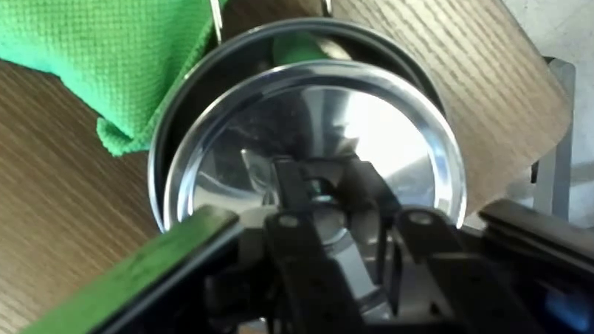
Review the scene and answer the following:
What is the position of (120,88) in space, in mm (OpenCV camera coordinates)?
(-53, -23, 157)

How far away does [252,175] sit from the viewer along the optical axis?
0.171 metres

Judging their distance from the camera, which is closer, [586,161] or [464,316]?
[464,316]

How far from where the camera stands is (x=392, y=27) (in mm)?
192

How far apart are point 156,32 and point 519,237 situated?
11.1 cm

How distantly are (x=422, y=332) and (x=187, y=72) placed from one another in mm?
104

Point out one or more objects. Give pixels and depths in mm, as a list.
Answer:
- lid (393,132): 172 mm
- pot (238,64): 166 mm

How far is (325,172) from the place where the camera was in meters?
0.164

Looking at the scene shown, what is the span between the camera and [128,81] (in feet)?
0.515

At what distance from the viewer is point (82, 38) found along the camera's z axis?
149 millimetres

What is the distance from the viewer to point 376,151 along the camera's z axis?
0.173 metres

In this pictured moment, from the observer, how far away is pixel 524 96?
211 mm

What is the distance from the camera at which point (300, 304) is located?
0.095m

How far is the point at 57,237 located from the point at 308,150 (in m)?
0.103

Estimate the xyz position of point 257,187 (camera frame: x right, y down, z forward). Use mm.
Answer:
(-13, 7, 173)

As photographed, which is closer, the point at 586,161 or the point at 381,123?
the point at 381,123

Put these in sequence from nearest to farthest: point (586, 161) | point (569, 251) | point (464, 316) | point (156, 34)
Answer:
point (464, 316) → point (569, 251) → point (156, 34) → point (586, 161)

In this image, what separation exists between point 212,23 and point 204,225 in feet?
0.248
